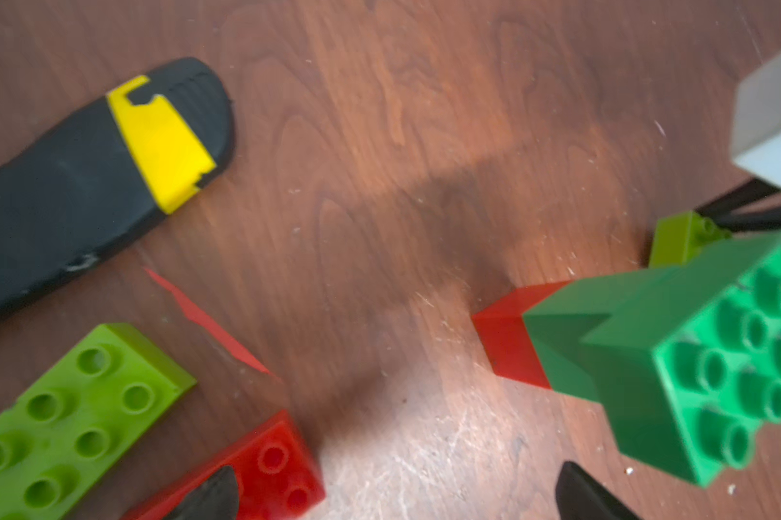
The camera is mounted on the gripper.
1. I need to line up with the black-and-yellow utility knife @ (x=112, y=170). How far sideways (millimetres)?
Roughly 95 mm left for the black-and-yellow utility knife @ (x=112, y=170).
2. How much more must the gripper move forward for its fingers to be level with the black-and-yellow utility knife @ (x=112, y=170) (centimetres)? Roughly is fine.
Estimated 5 cm.
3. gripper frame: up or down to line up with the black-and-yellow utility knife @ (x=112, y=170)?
To aim directly at the black-and-yellow utility knife @ (x=112, y=170), the end effector must shift, in its own frame, up.
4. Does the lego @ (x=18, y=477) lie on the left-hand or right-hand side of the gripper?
Easy: left.
